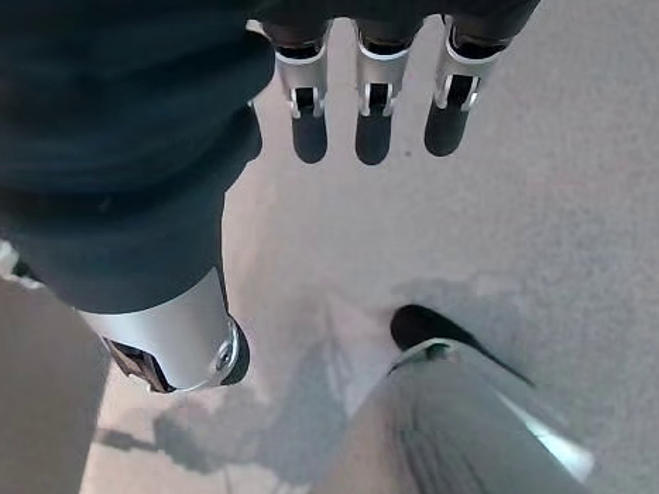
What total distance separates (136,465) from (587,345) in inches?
24.68

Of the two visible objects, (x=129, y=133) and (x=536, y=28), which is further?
(x=536, y=28)

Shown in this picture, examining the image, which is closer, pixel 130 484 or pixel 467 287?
pixel 467 287

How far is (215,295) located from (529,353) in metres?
0.508

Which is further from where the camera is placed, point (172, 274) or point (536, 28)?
point (536, 28)

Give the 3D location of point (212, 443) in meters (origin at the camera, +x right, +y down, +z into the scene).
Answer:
(-0.162, 0.275, 0.619)

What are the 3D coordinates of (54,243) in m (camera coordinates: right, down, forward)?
(-0.048, -0.001, 0.078)

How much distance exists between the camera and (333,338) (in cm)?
60.5

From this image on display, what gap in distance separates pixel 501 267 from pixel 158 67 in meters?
0.563

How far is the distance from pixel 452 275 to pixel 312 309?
0.194 m

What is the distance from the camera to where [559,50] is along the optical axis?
0.603 meters

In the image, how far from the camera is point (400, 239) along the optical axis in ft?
1.991

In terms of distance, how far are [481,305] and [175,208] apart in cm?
53.7

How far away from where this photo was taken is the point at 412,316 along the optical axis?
57.3 cm

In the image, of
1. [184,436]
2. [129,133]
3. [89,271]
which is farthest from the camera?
[184,436]

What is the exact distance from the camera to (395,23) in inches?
5.58

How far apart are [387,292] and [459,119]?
1.422 feet

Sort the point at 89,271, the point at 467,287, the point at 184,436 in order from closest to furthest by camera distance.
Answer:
the point at 89,271 → the point at 467,287 → the point at 184,436

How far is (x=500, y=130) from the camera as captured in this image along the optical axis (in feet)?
1.976

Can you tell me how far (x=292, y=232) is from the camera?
64.8 cm

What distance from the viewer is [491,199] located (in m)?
0.588

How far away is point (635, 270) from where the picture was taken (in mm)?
533

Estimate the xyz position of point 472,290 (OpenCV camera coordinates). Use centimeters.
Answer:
(18.4, 5.5, 57.2)
